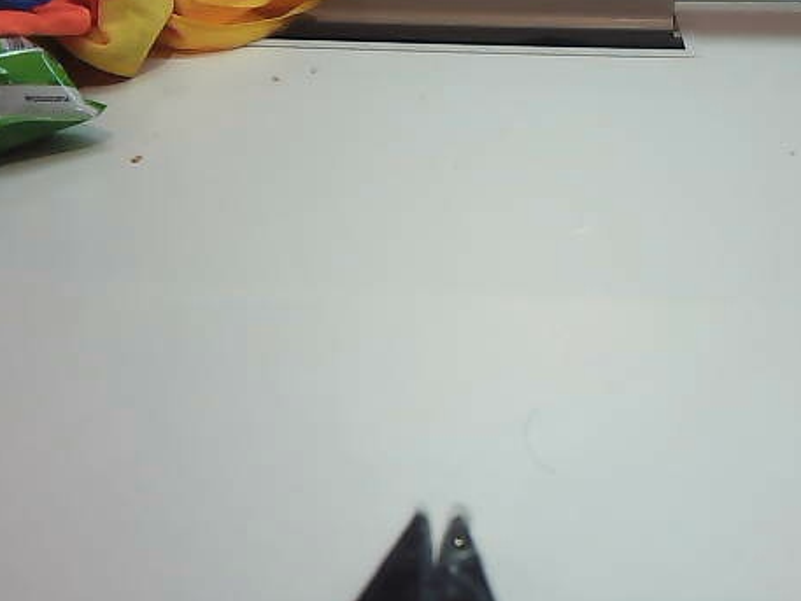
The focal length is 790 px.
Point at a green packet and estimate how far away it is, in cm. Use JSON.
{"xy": [6, 95], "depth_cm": 46.5}
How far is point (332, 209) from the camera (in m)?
0.44
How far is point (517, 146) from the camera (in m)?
0.50
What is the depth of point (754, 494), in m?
0.27
